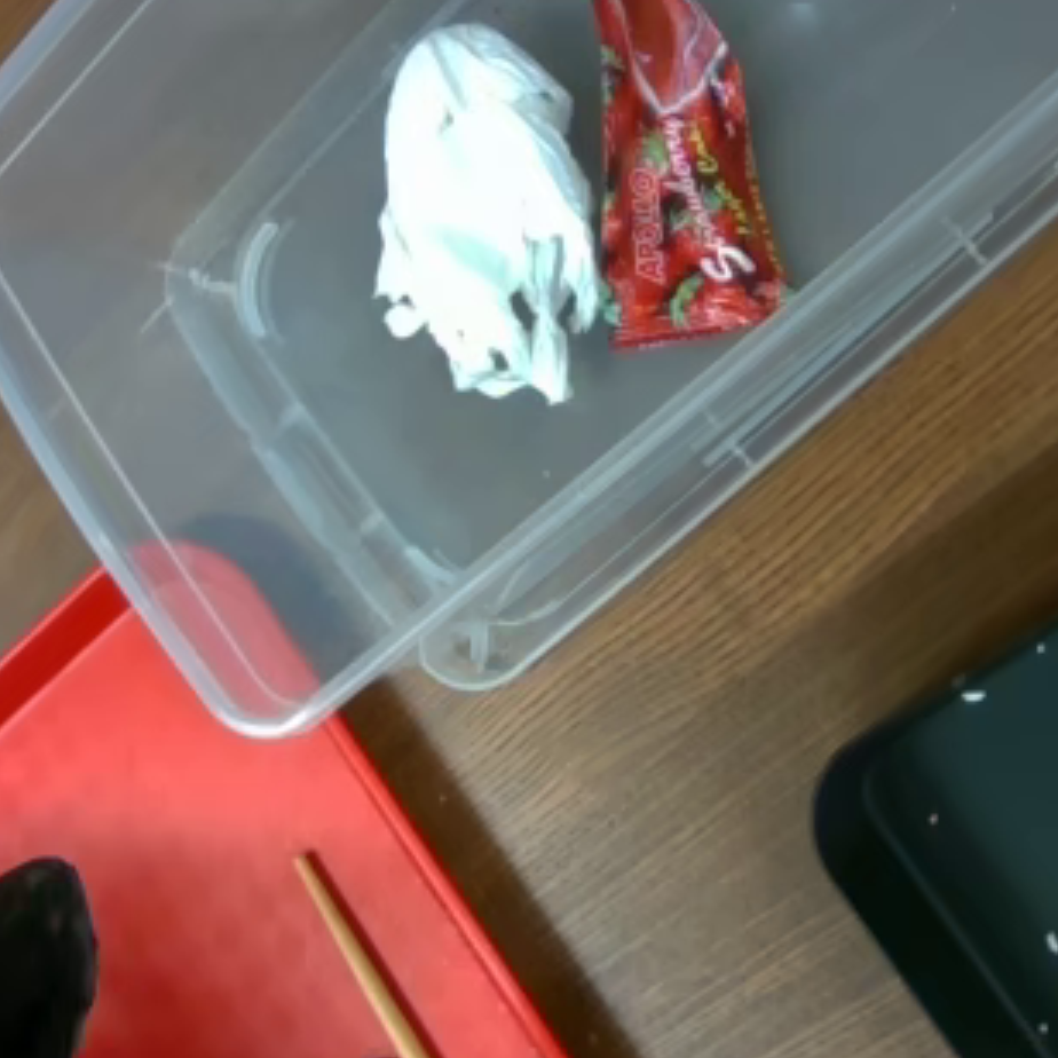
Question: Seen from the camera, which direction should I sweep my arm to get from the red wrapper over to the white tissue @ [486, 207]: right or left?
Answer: Left.

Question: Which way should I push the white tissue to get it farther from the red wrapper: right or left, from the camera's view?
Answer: Left.

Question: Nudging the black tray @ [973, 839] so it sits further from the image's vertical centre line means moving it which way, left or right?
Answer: Right.

